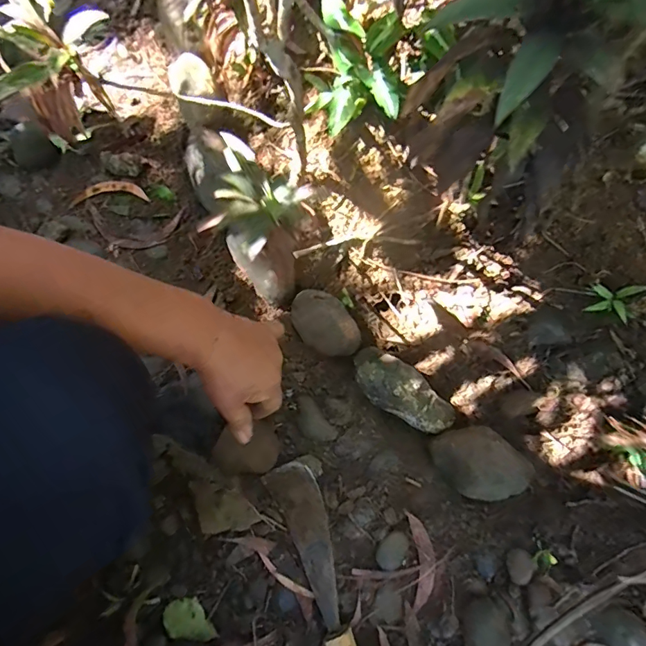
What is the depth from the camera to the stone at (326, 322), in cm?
57.8
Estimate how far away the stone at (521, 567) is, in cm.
52.7
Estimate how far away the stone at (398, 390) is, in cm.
55.2
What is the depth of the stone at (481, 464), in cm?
53.0
